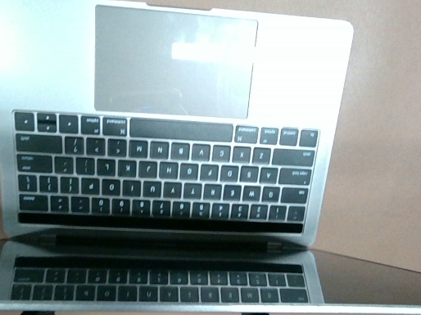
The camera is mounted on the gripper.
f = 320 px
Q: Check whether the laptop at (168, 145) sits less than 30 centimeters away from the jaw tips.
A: Yes
